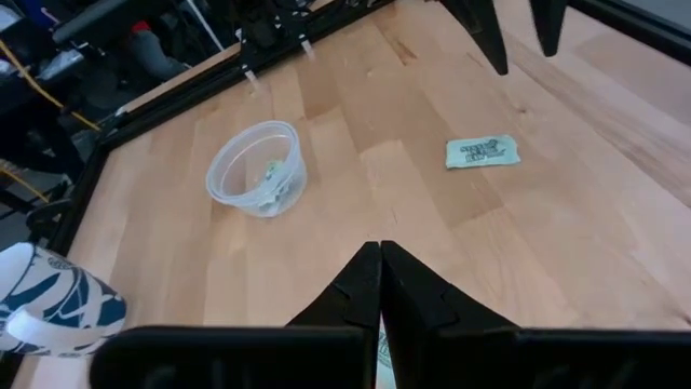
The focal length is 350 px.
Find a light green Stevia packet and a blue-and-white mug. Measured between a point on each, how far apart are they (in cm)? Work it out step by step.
Light green Stevia packet: pixel (490, 150), depth ~ 30.8 cm
Blue-and-white mug: pixel (63, 309), depth ~ 30.1 cm
Offset across the image ~ 39.9 cm
Depth offset = 30.8 - 30.1 = 0.7 cm
Distance = sqrt(offset across the image**2 + depth offset**2) = sqrt(39.9**2 + 0.7**2) = 39.9 cm
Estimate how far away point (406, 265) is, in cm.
8.7
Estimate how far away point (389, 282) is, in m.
0.085
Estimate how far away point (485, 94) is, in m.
0.354
